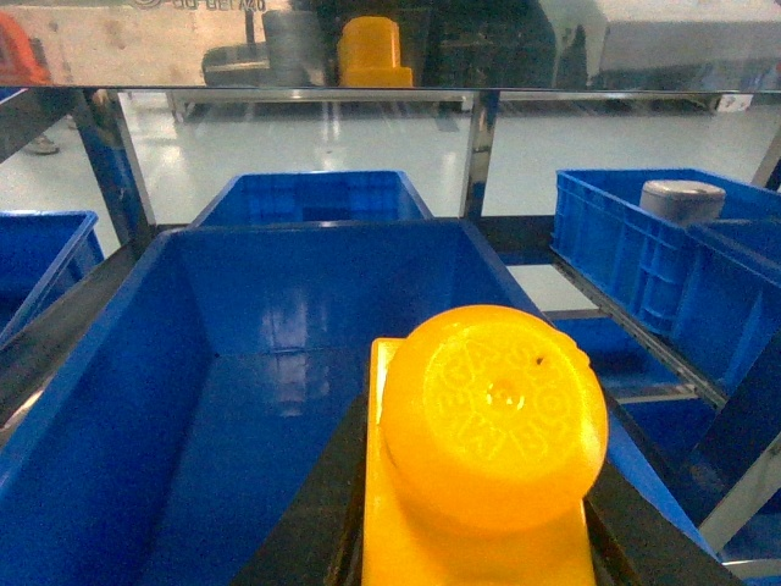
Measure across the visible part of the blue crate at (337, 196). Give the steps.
Real size ≈ 33.0 cm
Opposite edges: (212, 201), (418, 194)
Size in pixels = √((418 − 212)² + (201 − 194)²) = 206 px
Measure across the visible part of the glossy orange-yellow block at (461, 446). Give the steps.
Real size ≈ 3.4 cm
Opposite edges: (368, 444), (604, 451)
Size in pixels = √((604 − 368)² + (451 − 444)²) = 236 px
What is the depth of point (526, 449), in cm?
6.2
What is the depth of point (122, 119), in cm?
82.8
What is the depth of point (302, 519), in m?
0.07
